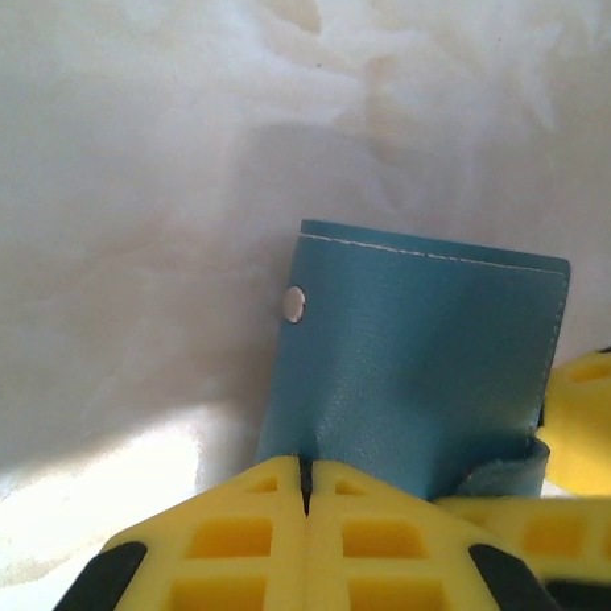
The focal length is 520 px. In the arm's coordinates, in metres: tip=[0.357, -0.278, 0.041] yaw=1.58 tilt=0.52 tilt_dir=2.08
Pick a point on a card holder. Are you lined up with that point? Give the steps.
Card holder: pixel (417, 362)
Where the gripper would land: (255, 429)
Offset right in the image ≈ 0.023 m
Offset up in the image ≈ 0.021 m
Image right, in the arm's axes = (cos(yaw), sin(yaw)) = (cos(1.58), sin(1.58)) = (-0.009, 1.000)
Image up, in the arm's axes = (-sin(yaw), cos(yaw)) = (-1.000, -0.009)
Move = offset right × image right + offset up × image up = 0.023 × (-0.009, 1.000) + 0.021 × (-1.000, -0.009) = (-0.021, 0.023) m
Goal = tip + move = (0.357, -0.278) + (-0.021, 0.023) = (0.336, -0.255) m
Length of the move = √((-0.021)² + 0.023²) = 0.031 m
Lined up (within 0.02 m)? 0.031 ≥ 0.02, so no
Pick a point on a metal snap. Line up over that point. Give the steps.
Metal snap: pixel (293, 304)
Where the gripper would land: (255, 429)
Offset right in the image ≈ 0.002 m
Offset up in the image ≈ 0.032 m
Image right, in the arm's axes = (cos(yaw), sin(yaw)) = (cos(1.58), sin(1.58)) = (-0.009, 1.000)
Image up, in the arm's axes = (-sin(yaw), cos(yaw)) = (-1.000, -0.009)
Move = offset right × image right + offset up × image up = 0.002 × (-0.009, 1.000) + 0.032 × (-1.000, -0.009) = (-0.032, 0.002) m
Goal = tip + move = (0.357, -0.278) + (-0.032, 0.002) = (0.325, -0.276) m
Length of the move = √((-0.032)² + 0.002²) = 0.032 m
Lined up already (within 0.02 m)? 0.032 ≥ 0.02, so no
